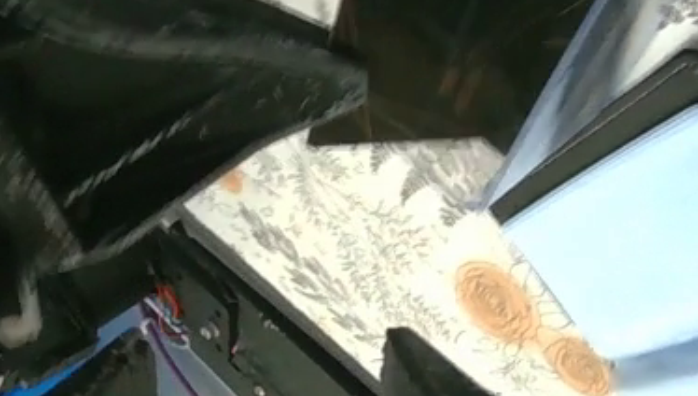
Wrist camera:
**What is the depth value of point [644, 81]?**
Roughly 235 millimeters from the viewpoint.

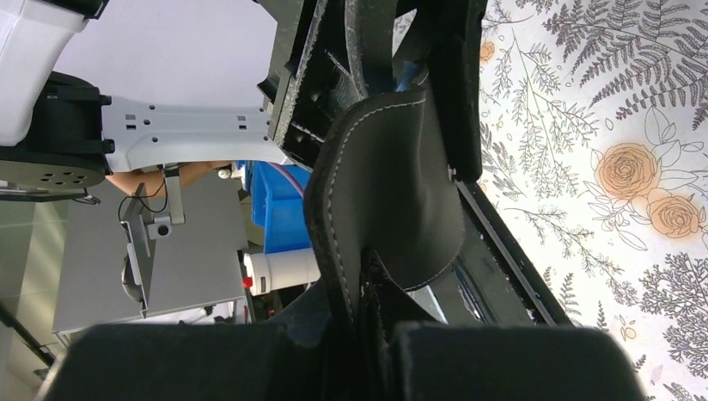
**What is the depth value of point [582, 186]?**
Roughly 286 millimeters from the viewpoint.

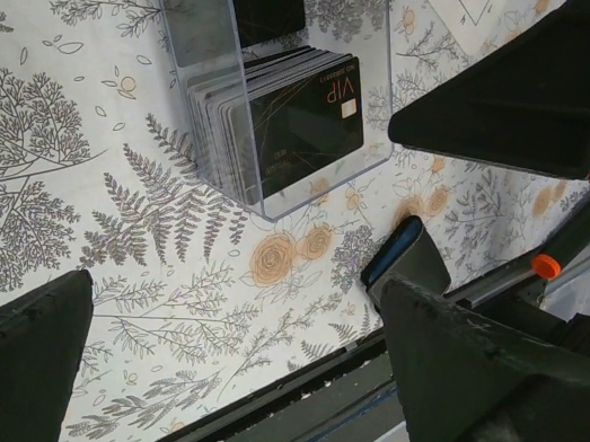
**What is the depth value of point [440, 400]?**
Roughly 107 millimeters from the viewpoint.

